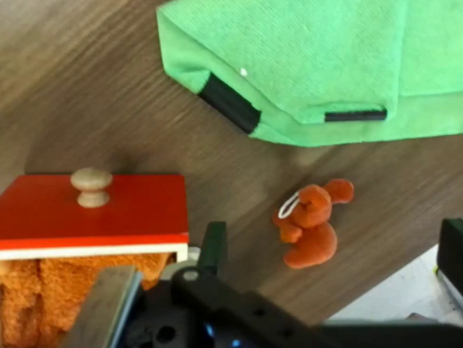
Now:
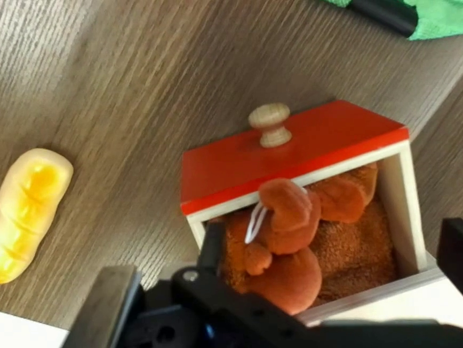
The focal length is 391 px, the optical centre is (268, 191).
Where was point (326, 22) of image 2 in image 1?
[180, 98]
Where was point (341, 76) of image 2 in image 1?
[185, 146]
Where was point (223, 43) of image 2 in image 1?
[77, 87]
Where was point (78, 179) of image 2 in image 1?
out of view
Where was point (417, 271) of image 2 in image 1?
hidden
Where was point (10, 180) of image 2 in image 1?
out of view
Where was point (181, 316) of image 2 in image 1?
on the gripper
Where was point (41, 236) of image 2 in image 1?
out of view
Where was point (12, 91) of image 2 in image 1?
out of view
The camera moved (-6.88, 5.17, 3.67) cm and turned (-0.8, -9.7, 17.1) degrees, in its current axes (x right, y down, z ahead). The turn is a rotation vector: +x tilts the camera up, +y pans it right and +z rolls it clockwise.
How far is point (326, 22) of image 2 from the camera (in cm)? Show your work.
Match in image 1: (180, 98)
Lens distortion: small
Without the rotation = (180, 98) rotated by (0.8, 9.7, -17.1) degrees = (223, 115)
Disparity in x = 223 − 326 = -103 px
Pixels from centre = 223 − 268 = -45 px
Depth = (focal length × move right − pixels from centre × move ahead) / disparity = (391 × (-6.88) − (-45) × 3.67) / (-103) = (-2690.08 − (-165.15)) / (-103) = -2524.93 / (-103) = 24.5 cm
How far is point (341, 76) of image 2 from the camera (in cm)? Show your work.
Match in image 1: (185, 146)
Lens distortion: small
Without the rotation = (185, 146) rotated by (0.8, 9.7, -17.1) degrees = (241, 158)
Disparity in x = 241 − 341 = -100 px
Pixels from centre = 241 − 268 = -27 px
Depth = (focal length × move right − pixels from centre × move ahead) / disparity = (391 × (-6.88) − (-27) × 3.67) / (-100) = (-2690.08 − (-99.09)) / (-100) = -2590.99 / (-100) = 25.9 cm
